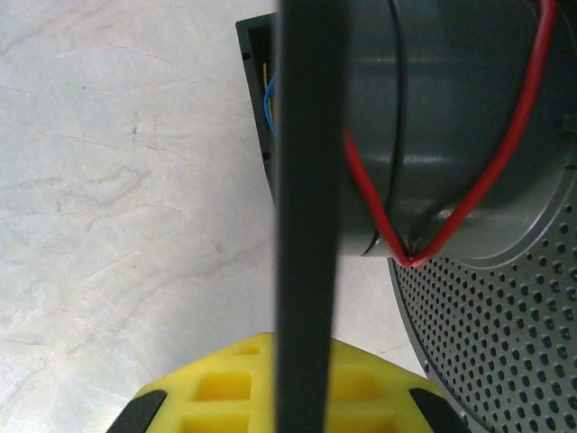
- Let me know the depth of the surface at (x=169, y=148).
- The surface at (x=169, y=148) sits about 14.8 inches away.
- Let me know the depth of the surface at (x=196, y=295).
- The surface at (x=196, y=295) sits about 13.8 inches away.
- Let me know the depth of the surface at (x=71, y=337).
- The surface at (x=71, y=337) sits about 14.0 inches away.
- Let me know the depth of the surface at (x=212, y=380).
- The surface at (x=212, y=380) sits about 2.8 inches away.
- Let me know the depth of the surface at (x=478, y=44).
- The surface at (x=478, y=44) sits about 3.1 inches away.
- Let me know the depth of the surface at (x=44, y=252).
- The surface at (x=44, y=252) sits about 14.5 inches away.
